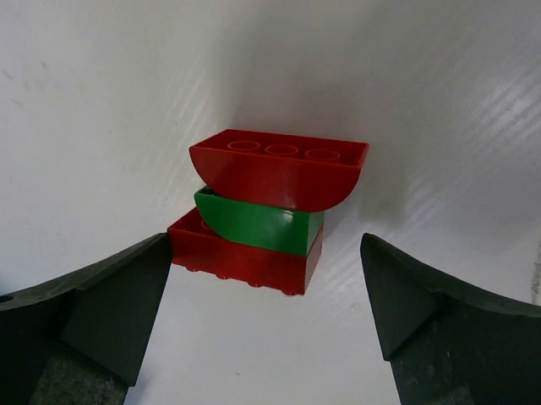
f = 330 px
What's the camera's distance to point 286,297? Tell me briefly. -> I'd say 18.8 centimeters.
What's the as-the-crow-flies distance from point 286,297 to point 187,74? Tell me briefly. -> Around 12.7 centimeters.
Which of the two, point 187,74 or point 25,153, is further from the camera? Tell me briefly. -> Point 25,153.
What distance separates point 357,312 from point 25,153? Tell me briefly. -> Just about 20.4 centimeters.
